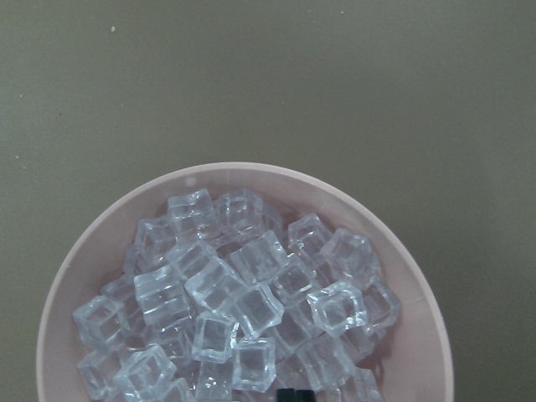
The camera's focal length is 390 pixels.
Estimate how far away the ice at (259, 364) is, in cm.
21.5
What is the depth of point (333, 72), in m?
0.282
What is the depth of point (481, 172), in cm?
26.6
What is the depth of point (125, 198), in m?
0.197
